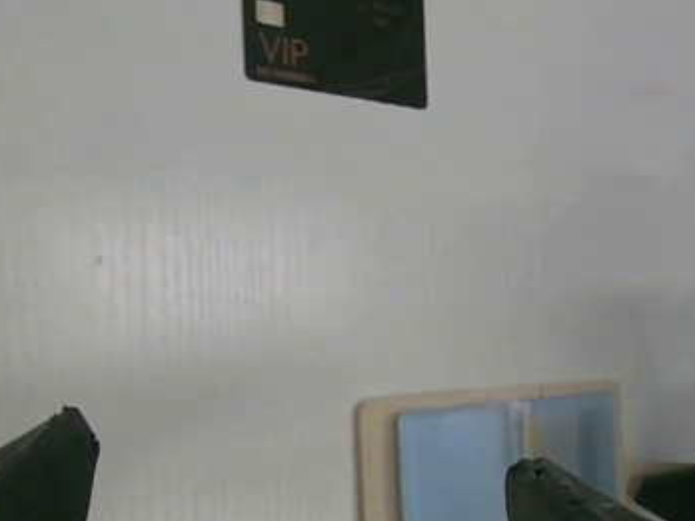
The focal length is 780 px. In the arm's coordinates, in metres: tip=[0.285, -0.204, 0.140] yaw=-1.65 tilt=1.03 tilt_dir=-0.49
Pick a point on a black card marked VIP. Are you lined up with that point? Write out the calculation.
Black card marked VIP: at (332, 26)
Going straight down, the gripper lands at: (98, 444)
Offset right in the picture ≈ 0.087 m
Offset up in the picture ≈ 0.158 m
Picture right, in the arm's axes = (cos(yaw), sin(yaw)) = (cos(-1.65), sin(-1.65)) = (-0.079, -0.997)
Picture up, in the arm's axes = (-sin(yaw), cos(yaw)) = (0.997, -0.079)
Move = offset right × picture right + offset up × picture up = 0.087 × (-0.079, -0.997) + 0.158 × (0.997, -0.079) = (0.151, -0.099) m
Goal = tip + move = (0.285, -0.204) + (0.151, -0.099) = (0.436, -0.303) m
Distance to move = √(0.151² + (-0.099)²) = 0.181 m
Lined up (within 0.02 m)? 0.181 ≥ 0.02, so no
